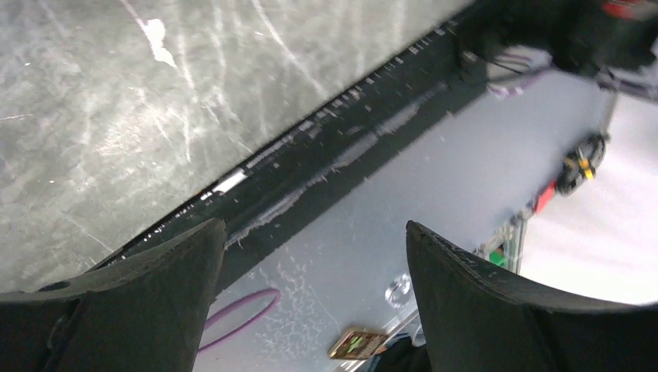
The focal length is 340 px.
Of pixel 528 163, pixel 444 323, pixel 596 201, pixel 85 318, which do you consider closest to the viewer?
pixel 85 318

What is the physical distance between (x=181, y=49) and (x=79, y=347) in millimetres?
236

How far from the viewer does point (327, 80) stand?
1.062 feet

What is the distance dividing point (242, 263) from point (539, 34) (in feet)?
1.376

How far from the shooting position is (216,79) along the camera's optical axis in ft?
0.889

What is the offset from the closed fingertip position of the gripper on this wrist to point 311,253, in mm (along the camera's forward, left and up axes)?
(288, 16, -67)

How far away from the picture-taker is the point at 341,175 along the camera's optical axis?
0.392 meters

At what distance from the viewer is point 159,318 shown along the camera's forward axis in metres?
0.092

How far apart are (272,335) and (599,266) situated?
1439 millimetres

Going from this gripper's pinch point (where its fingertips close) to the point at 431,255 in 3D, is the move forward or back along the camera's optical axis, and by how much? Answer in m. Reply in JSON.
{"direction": "back", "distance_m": 0.039}

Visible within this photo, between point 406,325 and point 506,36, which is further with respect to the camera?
point 406,325

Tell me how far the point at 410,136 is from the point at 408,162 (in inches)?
1.58

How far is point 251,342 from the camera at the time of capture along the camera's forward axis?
1.540 ft

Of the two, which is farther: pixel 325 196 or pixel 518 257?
pixel 518 257

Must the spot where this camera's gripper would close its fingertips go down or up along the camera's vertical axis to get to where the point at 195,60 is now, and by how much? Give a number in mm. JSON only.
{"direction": "up", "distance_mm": 116}

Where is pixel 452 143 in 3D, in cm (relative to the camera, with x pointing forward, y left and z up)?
(47.4, -17.7, 6.3)

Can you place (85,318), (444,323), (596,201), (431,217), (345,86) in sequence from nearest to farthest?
1. (85,318)
2. (444,323)
3. (345,86)
4. (431,217)
5. (596,201)

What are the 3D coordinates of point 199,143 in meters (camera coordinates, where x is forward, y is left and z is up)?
(0.291, 0.112, 0.039)

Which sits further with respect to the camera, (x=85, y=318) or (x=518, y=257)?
(x=518, y=257)

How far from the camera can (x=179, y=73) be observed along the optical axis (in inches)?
10.03

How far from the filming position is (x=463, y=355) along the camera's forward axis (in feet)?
0.282

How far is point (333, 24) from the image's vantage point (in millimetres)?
298

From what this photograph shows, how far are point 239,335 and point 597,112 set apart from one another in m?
0.799

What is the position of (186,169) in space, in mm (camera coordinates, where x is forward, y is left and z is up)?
(297, 126, 17)

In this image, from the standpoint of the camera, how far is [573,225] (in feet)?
4.190

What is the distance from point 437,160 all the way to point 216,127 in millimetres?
313

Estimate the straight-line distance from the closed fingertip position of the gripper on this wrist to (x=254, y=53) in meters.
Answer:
0.189
